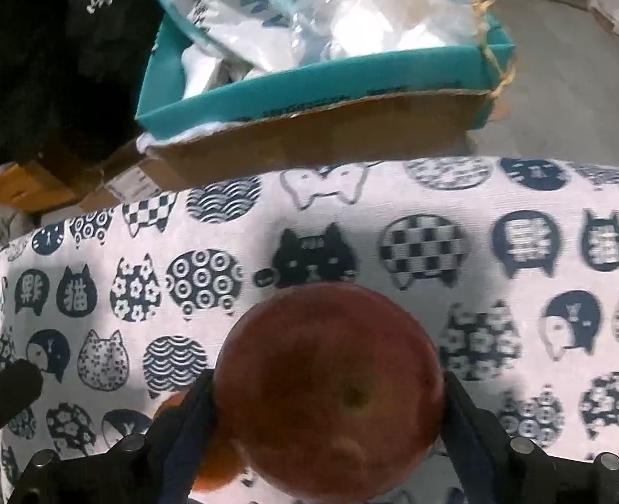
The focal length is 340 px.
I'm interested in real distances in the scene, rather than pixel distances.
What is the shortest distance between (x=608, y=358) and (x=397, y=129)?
0.905 ft

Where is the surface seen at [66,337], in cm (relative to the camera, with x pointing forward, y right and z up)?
(17.0, -15.6, -4.9)

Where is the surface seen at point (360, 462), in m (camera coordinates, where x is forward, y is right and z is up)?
(0.079, 0.014, -0.057)

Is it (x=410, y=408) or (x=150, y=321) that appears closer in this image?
(x=410, y=408)

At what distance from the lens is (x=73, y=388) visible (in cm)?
15.8

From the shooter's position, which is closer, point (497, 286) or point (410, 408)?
point (410, 408)

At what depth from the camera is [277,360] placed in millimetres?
87

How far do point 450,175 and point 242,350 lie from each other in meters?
0.122

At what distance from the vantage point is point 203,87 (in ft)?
1.026

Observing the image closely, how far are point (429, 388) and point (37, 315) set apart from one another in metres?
0.239

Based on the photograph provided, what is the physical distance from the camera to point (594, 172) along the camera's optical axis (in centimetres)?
13.5

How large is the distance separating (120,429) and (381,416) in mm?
151

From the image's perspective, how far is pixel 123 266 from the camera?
0.574ft

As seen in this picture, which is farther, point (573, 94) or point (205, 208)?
point (573, 94)

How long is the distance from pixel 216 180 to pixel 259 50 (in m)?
0.150

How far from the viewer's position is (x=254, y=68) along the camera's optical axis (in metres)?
0.298

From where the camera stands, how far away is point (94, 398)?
0.509 feet

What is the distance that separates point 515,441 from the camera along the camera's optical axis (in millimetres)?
66

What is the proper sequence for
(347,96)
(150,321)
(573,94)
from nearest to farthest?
1. (150,321)
2. (347,96)
3. (573,94)

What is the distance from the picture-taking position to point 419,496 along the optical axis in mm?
121

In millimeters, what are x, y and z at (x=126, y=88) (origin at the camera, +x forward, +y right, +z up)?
(456, -303, 278)

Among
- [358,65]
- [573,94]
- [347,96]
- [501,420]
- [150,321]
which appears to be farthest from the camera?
[573,94]

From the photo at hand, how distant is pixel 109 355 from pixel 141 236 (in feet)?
0.232
